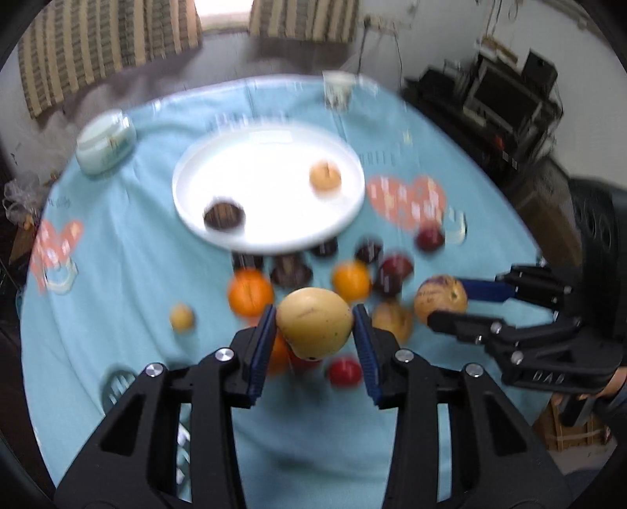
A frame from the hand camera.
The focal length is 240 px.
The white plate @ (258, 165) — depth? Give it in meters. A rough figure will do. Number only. 0.34
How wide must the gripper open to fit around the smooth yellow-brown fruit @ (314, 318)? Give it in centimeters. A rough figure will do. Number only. 3
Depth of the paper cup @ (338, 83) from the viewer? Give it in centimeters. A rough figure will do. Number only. 42
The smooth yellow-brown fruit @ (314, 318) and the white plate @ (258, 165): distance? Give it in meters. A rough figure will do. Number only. 0.29
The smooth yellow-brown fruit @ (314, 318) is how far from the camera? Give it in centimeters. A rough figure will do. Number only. 10
